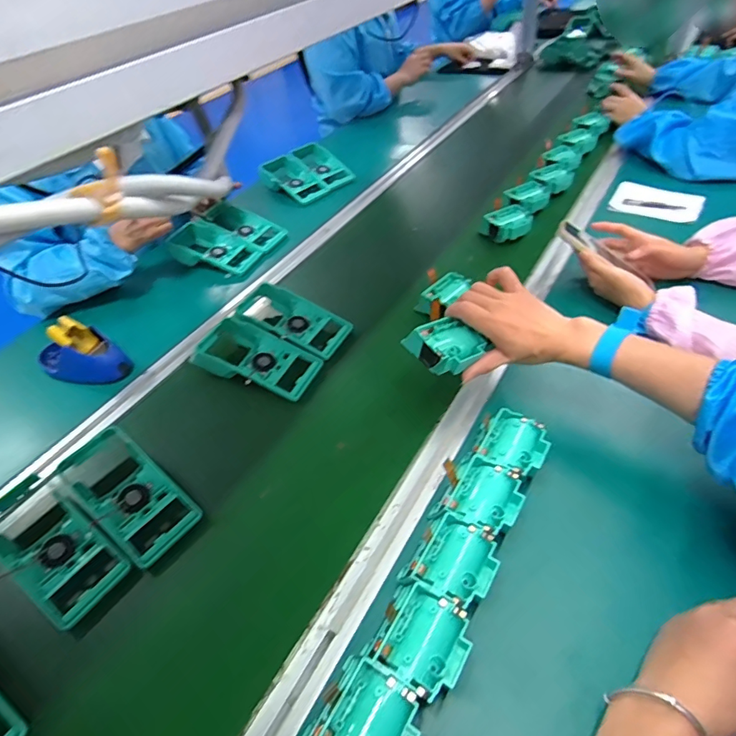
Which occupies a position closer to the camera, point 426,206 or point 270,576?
point 270,576

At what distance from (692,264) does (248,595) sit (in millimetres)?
768

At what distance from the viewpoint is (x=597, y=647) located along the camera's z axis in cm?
40.5

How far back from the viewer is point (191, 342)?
29.87 inches

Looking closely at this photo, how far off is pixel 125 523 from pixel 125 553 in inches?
1.46

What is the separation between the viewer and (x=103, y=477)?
1.973 feet

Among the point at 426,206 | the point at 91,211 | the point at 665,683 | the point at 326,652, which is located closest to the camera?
the point at 91,211

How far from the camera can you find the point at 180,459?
23.59 inches

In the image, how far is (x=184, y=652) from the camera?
0.490m

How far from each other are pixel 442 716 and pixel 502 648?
73 mm

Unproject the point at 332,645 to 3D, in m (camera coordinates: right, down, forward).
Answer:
(-0.033, 0.257, 0.424)

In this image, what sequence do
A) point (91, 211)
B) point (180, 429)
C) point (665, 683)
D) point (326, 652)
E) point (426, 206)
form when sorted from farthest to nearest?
1. point (426, 206)
2. point (180, 429)
3. point (326, 652)
4. point (665, 683)
5. point (91, 211)

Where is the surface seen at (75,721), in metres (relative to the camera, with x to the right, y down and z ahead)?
(-0.272, 0.329, 0.427)

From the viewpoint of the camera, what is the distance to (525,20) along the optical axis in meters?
1.714

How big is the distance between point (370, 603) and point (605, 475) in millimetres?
309

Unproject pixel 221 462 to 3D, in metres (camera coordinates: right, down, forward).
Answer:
(-0.187, 0.121, 0.589)

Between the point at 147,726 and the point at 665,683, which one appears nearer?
the point at 665,683

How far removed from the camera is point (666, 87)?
1330 millimetres

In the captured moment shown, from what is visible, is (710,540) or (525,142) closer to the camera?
(710,540)

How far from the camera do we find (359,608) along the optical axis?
445 millimetres

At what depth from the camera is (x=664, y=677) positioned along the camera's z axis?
0.357 m

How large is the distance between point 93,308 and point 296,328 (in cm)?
44.5

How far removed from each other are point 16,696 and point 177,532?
0.606 ft
